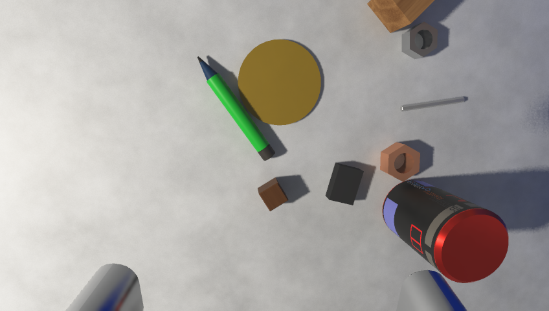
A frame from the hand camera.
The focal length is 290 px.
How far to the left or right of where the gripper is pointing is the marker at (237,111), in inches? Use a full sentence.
Compared with the fingertips, the marker at (237,111) sits off to the side by 1.6 in to the left.

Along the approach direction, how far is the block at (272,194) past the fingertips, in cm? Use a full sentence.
The axial distance from the jaws to the block at (272,194) is 21.8 cm.

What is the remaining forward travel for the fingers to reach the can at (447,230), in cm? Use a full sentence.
For the fingertips to be even with the can at (447,230), the arm must advance 15.0 cm.

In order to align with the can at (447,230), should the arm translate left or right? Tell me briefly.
Measured against the claw, the can at (447,230) lies right.

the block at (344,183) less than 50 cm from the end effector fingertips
yes

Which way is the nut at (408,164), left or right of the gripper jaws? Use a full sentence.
For alignment with the nut at (408,164), the direction of travel is right.

